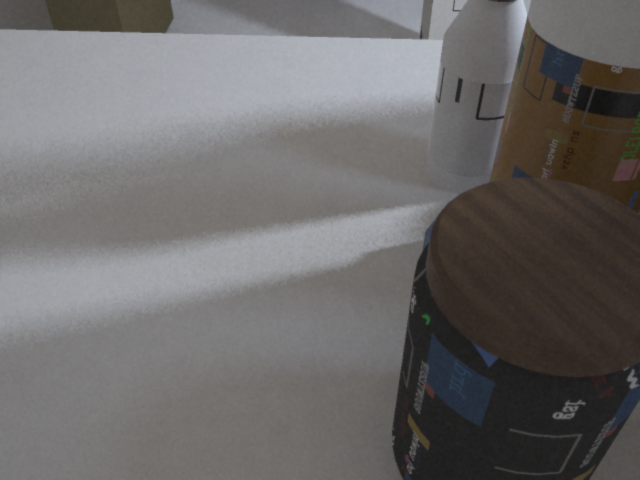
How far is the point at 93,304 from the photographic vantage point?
348 millimetres

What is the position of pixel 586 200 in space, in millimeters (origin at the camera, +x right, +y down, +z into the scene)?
(90, -13, 212)

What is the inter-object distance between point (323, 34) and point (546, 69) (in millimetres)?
1846

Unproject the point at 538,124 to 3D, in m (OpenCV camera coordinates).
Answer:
(0.094, -0.050, 0.269)

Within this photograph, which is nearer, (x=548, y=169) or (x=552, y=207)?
(x=552, y=207)

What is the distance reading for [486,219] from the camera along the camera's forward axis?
0.205m

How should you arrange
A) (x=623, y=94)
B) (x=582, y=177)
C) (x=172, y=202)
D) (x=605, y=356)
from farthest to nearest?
(x=172, y=202)
(x=582, y=177)
(x=623, y=94)
(x=605, y=356)

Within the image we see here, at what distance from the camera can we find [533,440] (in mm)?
195

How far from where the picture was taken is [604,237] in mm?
199

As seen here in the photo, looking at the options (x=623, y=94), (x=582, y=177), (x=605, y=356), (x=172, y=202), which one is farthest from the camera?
(x=172, y=202)

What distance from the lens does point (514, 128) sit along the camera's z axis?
28.5 centimetres

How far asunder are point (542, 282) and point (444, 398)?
0.051m

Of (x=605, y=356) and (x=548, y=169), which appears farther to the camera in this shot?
(x=548, y=169)

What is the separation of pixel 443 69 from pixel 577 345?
24.3cm

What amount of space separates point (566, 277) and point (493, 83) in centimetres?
20.1

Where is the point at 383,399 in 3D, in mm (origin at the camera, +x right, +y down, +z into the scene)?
(31, 77, 303)

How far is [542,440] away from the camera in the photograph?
19.5cm

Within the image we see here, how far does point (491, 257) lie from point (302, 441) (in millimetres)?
143

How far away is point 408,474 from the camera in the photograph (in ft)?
0.851

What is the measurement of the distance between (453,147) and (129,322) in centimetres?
22.1

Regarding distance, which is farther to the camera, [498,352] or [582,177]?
[582,177]

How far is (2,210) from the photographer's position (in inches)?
16.01

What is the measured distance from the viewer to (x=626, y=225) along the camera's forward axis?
203 millimetres
